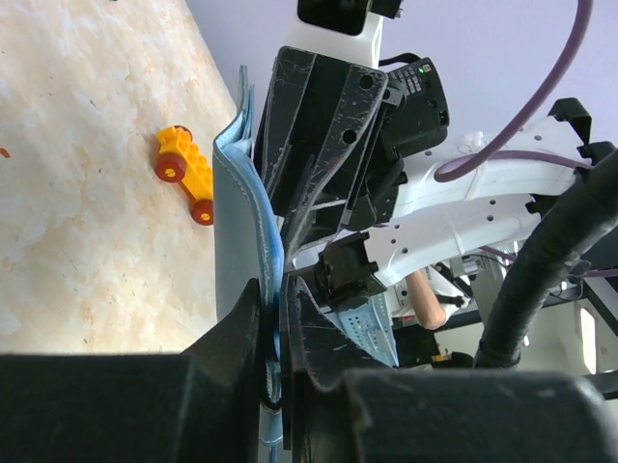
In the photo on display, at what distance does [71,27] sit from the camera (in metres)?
0.320

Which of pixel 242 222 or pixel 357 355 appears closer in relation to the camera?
pixel 357 355

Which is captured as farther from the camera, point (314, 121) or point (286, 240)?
point (314, 121)

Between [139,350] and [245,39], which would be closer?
[139,350]

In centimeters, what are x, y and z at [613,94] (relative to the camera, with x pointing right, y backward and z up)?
(50.6, -72.9, 22.9)

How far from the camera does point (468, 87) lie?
737mm

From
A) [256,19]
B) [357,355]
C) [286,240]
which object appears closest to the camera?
[357,355]

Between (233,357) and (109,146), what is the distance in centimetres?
29.9

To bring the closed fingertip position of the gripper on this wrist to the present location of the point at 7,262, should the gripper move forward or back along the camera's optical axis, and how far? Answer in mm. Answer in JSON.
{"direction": "forward", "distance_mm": 58}

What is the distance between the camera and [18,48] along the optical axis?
10.16 inches

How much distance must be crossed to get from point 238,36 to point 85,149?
481mm

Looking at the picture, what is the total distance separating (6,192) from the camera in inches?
8.60

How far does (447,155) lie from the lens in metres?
0.390

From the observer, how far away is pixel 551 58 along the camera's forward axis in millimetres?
709

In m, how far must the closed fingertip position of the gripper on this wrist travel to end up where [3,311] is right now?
0.152

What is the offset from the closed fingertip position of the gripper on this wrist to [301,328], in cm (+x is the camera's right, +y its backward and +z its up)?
(1.0, 5.0, -0.4)

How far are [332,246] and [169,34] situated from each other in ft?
1.133

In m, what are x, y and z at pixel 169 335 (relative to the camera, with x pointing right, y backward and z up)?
(-0.113, -0.329, -0.084)

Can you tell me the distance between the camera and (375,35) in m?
0.245

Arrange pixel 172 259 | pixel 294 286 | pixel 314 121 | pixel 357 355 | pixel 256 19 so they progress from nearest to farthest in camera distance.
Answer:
1. pixel 357 355
2. pixel 294 286
3. pixel 314 121
4. pixel 172 259
5. pixel 256 19

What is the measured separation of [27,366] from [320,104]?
21.9 centimetres

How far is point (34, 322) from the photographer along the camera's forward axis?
212 mm

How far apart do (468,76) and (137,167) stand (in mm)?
599

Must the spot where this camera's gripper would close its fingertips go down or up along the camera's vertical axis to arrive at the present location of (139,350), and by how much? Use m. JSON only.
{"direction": "down", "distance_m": 0.066}

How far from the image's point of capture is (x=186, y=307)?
1.201 ft

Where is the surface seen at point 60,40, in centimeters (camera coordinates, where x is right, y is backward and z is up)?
(-19.0, -30.3, 14.6)

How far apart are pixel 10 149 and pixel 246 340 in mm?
225
